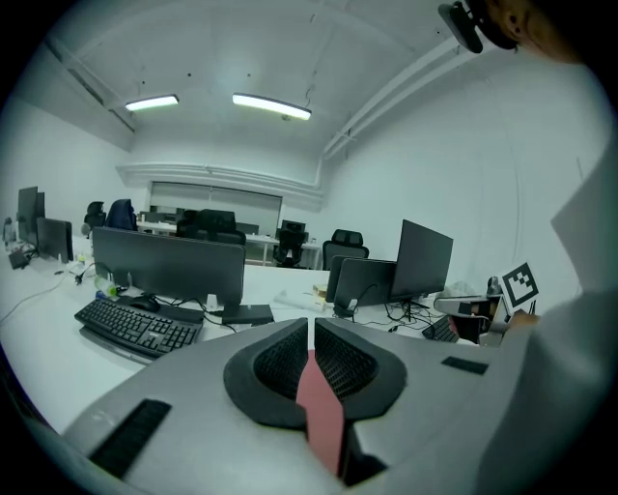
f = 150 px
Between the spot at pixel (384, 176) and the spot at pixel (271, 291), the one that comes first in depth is the spot at pixel (271, 291).
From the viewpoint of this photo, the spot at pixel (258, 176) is 2.69 metres away.
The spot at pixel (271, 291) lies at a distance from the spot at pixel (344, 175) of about 2.82 metres.
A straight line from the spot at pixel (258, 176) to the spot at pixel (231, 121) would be 1.47 metres long.
